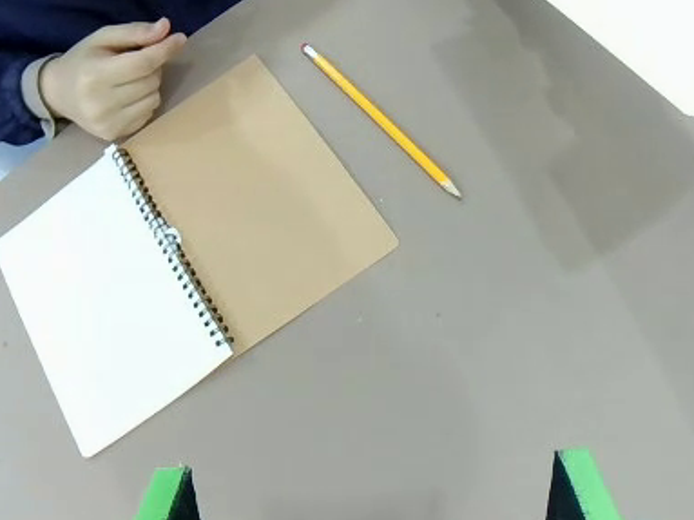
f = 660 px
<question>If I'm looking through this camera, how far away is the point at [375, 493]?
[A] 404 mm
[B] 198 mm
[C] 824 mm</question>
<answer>A</answer>
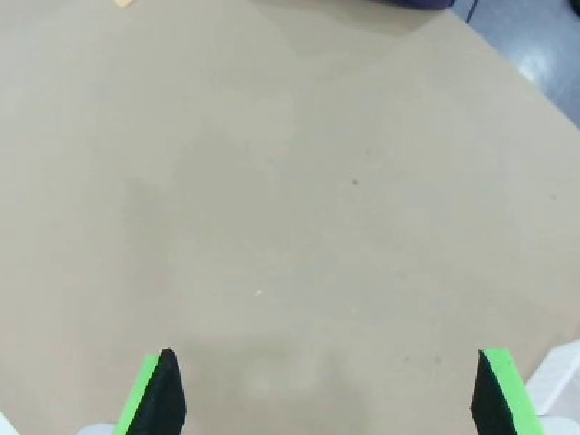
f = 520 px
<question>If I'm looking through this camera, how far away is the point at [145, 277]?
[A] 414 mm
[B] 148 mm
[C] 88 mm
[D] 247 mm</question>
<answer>A</answer>
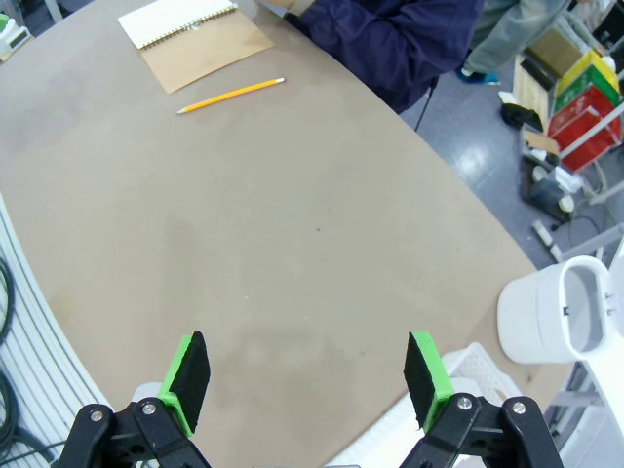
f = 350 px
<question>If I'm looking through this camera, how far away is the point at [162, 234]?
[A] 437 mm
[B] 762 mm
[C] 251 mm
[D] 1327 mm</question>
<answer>A</answer>
